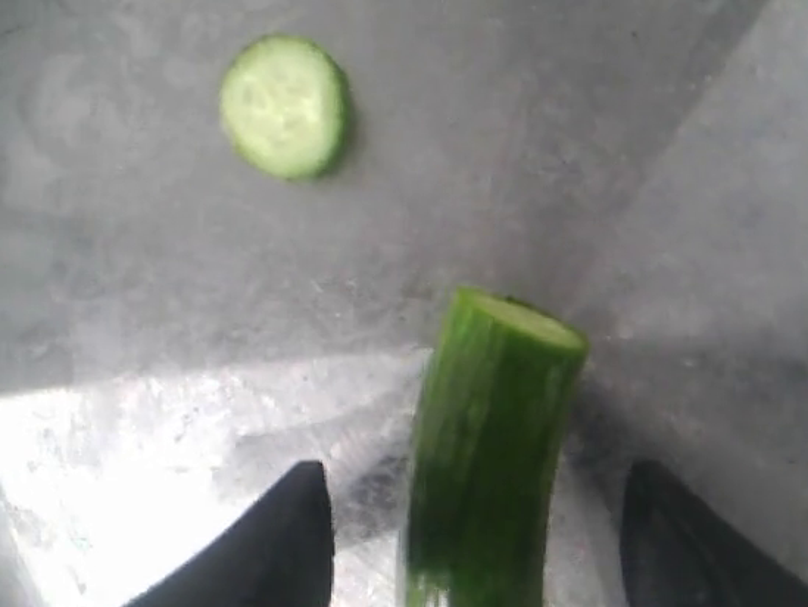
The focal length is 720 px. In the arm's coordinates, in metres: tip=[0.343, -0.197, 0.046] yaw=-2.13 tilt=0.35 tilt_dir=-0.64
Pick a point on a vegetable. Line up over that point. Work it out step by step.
Vegetable: at (492, 413)
Where the gripper would land: (478, 514)
Offset right in the picture ≈ 0.002 m
Offset up in the picture ≈ 0.018 m
Picture right, in the arm's axes = (cos(yaw), sin(yaw)) = (cos(-2.13), sin(-2.13)) = (-0.531, -0.848)
Picture up, in the arm's axes = (-sin(yaw), cos(yaw)) = (0.848, -0.531)
Move = offset right × picture right + offset up × picture up = 0.002 × (-0.531, -0.848) + 0.018 × (0.848, -0.531) = (0.014, -0.011) m
Target = tip + move = (0.343, -0.197) + (0.014, -0.011) = (0.357, -0.208) m
Distance to move = √(0.014² + (-0.011)²) = 0.018 m
Already lined up (within 0.02 m)? 0.018 < 0.02, so yes
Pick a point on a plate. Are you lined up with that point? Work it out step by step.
Plate: at (766, 221)
Where the gripper would land: (478, 514)
Offset right in the picture ≈ 0.054 m
Offset up in the picture ≈ 0.051 m
Picture right, in the arm's axes = (cos(yaw), sin(yaw)) = (cos(-2.13), sin(-2.13)) = (-0.531, -0.848)
Picture up, in the arm's axes = (-sin(yaw), cos(yaw)) = (0.848, -0.531)
Move = offset right × picture right + offset up × picture up = 0.054 × (-0.531, -0.848) + 0.051 × (0.848, -0.531) = (0.015, -0.073) m
Target = tip + move = (0.343, -0.197) + (0.015, -0.073) = (0.358, -0.270) m
Distance to move = √(0.015² + (-0.073)²) = 0.075 m
Lined up (within 0.02 m)? 0.075 ≥ 0.02, so no
